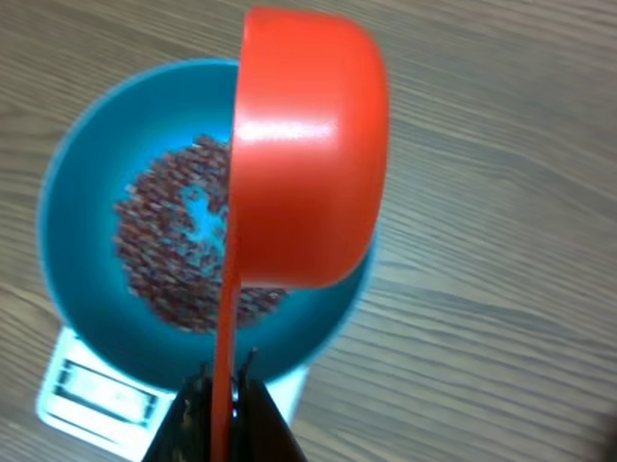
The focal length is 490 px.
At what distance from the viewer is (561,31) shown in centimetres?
38.0

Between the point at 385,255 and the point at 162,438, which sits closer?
the point at 162,438

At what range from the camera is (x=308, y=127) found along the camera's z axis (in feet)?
0.293

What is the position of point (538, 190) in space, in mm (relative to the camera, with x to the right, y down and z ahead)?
(155, -28, 361)

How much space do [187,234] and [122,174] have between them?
0.053 metres

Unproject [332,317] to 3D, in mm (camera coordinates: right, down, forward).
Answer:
(11, 42, 245)

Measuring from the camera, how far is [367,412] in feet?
1.080

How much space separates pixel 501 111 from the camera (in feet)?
1.205

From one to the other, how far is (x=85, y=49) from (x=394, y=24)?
231 mm

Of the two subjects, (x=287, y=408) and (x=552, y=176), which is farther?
(x=552, y=176)

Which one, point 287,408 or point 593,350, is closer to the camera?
point 287,408

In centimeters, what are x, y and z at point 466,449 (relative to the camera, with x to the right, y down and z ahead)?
(9.8, 13.9, 33.2)

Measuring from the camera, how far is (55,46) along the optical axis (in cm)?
34.6

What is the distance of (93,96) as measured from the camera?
34.3cm

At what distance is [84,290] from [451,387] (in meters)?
0.238

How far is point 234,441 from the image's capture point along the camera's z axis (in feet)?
0.242

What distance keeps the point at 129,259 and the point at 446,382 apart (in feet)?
0.715

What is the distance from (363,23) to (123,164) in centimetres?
20.7

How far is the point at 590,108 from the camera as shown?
14.70 inches

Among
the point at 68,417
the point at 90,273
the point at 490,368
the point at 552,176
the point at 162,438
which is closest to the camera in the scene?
the point at 162,438

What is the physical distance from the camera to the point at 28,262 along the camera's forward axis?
32.2 cm

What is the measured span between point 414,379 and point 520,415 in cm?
7.0

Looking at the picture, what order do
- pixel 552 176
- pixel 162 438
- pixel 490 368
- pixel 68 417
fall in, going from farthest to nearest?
pixel 552 176 → pixel 490 368 → pixel 68 417 → pixel 162 438
